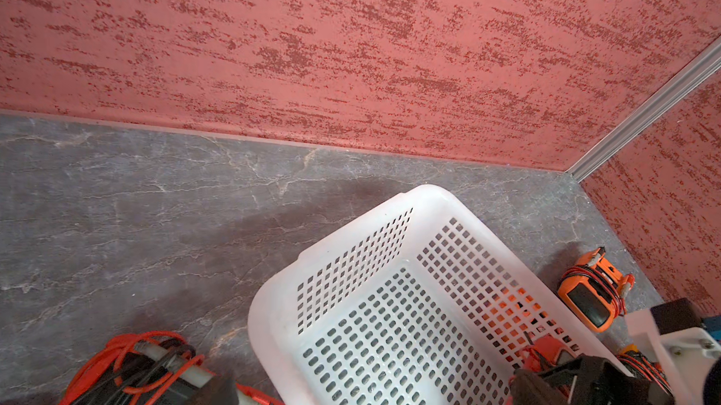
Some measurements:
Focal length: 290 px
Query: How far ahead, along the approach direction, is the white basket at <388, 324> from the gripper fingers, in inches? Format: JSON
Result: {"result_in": 7.5}
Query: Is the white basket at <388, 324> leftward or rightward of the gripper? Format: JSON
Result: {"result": "right"}
